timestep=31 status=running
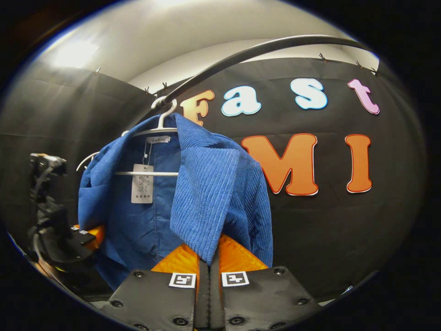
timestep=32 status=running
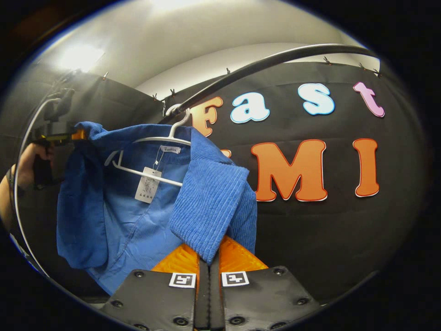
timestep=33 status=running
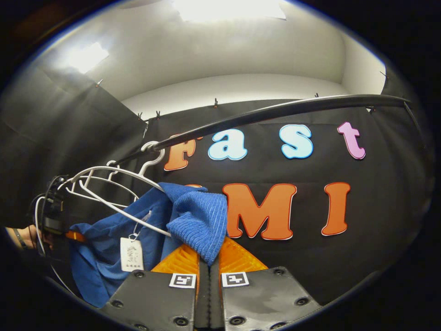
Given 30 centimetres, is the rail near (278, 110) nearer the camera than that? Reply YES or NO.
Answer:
YES.
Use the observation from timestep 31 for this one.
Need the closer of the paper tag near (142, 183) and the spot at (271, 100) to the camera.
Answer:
The nearer one is the paper tag near (142, 183).
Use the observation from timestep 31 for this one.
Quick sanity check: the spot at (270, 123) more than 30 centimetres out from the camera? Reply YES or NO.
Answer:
YES.
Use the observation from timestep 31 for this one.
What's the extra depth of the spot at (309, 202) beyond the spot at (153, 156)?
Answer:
Around 28.6 centimetres, I think.
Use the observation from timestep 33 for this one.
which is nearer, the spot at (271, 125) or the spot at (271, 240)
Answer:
The spot at (271, 240), it seems.
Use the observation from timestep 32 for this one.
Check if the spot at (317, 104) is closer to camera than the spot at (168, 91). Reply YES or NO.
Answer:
YES.
